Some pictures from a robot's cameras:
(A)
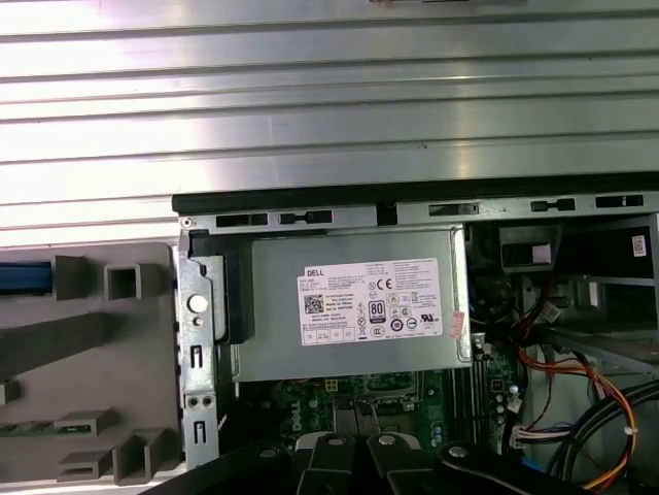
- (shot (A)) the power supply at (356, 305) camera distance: 8.7 inches
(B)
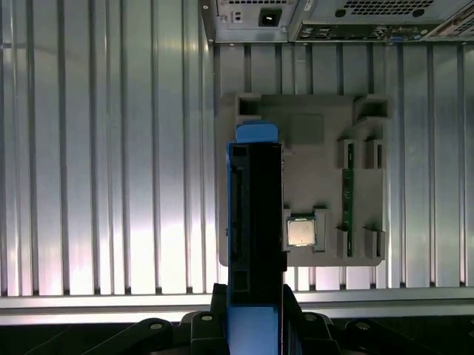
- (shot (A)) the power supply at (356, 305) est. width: 3.0 inches
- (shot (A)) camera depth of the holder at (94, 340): 14.0 inches
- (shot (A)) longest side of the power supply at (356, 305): 4.6 inches
